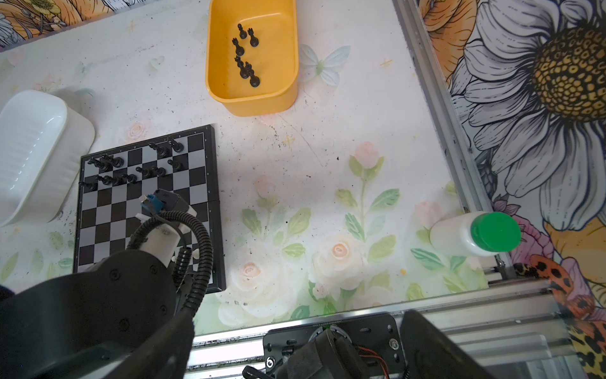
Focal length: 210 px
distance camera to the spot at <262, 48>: 45.4 centimetres
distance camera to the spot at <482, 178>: 39.6 centimetres
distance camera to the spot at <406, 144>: 37.7 centimetres
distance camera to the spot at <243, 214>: 37.6 centimetres
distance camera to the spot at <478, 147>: 39.1 centimetres
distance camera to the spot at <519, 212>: 33.2 centimetres
